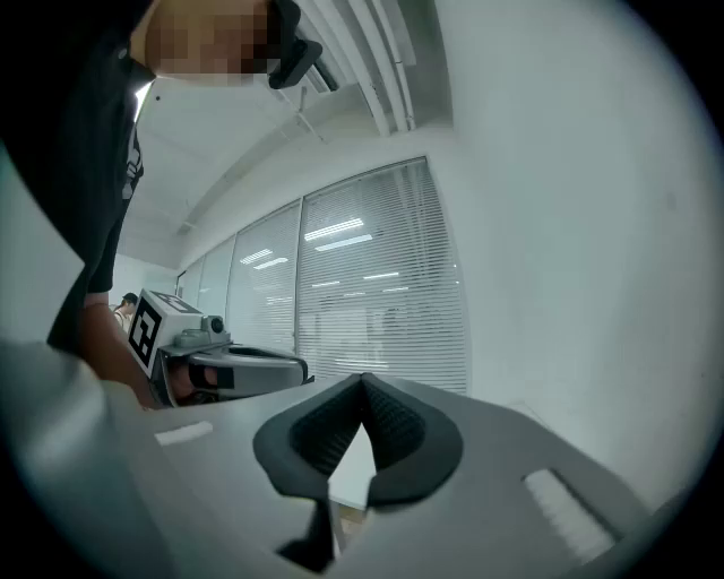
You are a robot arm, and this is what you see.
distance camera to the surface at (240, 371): 11.8 cm.
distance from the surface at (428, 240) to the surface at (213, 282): 269.3 cm.
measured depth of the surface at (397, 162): 116.6 cm.
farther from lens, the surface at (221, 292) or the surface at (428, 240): The surface at (221, 292).
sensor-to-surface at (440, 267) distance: 92.6 cm.
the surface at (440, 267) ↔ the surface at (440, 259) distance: 4.8 cm.
